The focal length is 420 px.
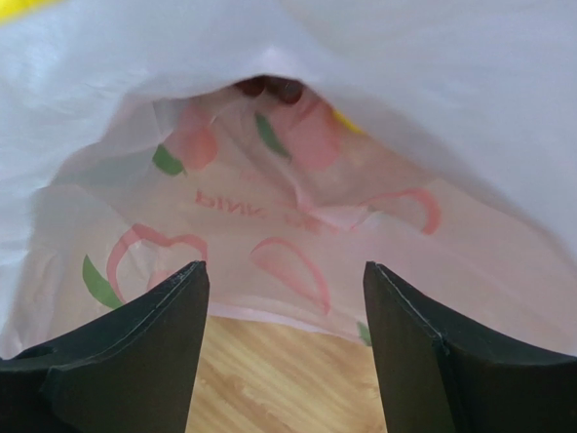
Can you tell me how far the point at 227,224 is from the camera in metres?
0.357

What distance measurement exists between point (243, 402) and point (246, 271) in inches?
4.72

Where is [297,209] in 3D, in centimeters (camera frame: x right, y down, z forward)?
(0.8, -0.6, 36.4)

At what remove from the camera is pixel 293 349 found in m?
0.378

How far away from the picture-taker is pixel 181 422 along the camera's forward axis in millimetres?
111

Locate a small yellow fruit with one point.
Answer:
(345, 121)

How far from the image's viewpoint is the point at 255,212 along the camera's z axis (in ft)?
1.181

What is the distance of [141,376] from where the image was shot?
0.083 meters

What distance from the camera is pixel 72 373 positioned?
0.188 feet

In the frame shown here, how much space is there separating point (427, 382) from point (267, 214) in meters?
0.286

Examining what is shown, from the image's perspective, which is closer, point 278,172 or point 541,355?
point 541,355

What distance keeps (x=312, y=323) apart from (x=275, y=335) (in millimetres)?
35

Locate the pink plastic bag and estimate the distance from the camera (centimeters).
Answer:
(267,214), 36.1 centimeters

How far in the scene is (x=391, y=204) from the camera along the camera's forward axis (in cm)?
37.3

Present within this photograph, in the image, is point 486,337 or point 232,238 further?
point 232,238

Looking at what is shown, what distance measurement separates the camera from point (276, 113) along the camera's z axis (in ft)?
1.167

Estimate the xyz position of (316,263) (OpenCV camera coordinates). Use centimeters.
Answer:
(2.4, 4.1, 36.7)

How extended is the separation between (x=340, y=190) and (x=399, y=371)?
0.892 feet
